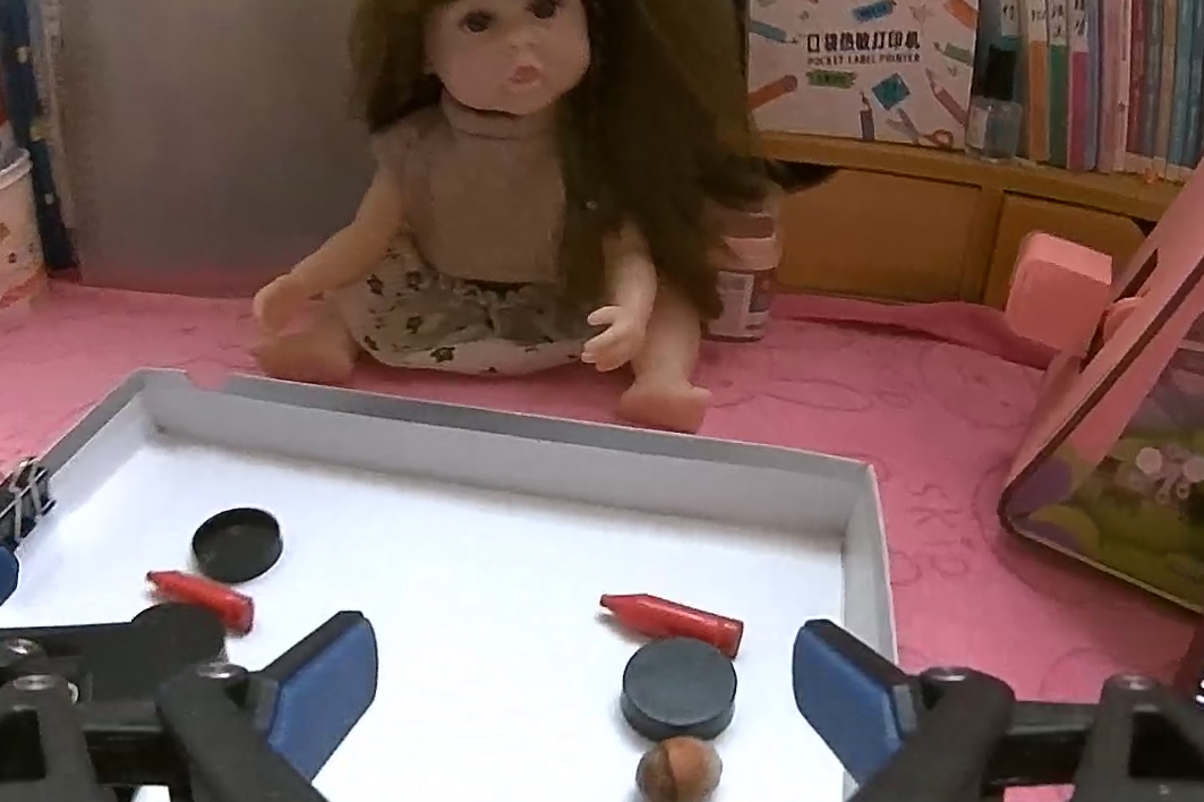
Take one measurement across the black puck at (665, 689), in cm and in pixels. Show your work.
Physical size ≈ 3.2 cm
Endpoints: (622, 689), (735, 689)
Size in pixels = 735 - 622 = 113 px
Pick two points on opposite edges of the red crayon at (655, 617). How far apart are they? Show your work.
Physical size ≈ 4.6 cm
Endpoints: (601, 602), (740, 641)
Size in pixels = sqrt((740 - 601)^2 + (641 - 602)^2) = 144 px
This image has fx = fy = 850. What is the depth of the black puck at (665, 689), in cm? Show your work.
Depth = focal length * physical size / size in pixels = 850 * 3.2 / 113 = 24.1 cm
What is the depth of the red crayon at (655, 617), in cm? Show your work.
Depth = focal length * physical size / size in pixels = 850 * 4.6 / 144 = 27.2 cm
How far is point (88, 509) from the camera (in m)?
0.297
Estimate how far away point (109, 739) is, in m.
0.076
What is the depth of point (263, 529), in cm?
28.6
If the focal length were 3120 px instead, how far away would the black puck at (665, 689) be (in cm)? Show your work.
Depth = focal length * physical size / size in pixels = 3120 * 3.2 / 113 = 88.4 cm
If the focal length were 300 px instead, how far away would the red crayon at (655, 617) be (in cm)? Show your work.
Depth = focal length * physical size / size in pixels = 300 * 4.6 / 144 = 9.6 cm
